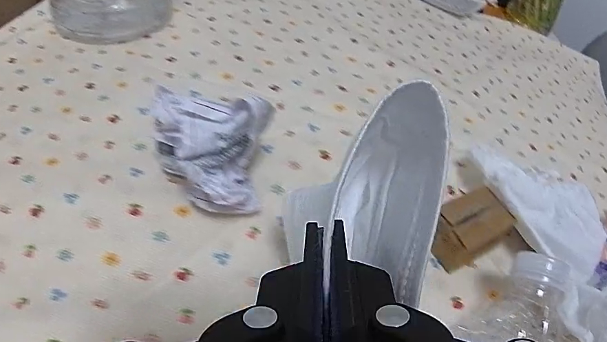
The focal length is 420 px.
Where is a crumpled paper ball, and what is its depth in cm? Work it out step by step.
Position in the image: (210, 147)
Endpoints: (203, 211), (212, 100)
Apparent size = sqrt((212 - 203)^2 + (211 - 100)^2) = 111 px
Real size: about 5.7 cm
Depth = focal length * real size / apparent size = 420 * 5.7 / 111 = 21.6 cm
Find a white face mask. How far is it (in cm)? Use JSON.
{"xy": [400, 168], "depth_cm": 12.4}
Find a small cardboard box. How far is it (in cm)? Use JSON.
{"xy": [472, 227], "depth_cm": 21.6}
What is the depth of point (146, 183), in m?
0.223
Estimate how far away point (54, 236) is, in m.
0.179
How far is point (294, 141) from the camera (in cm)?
28.2
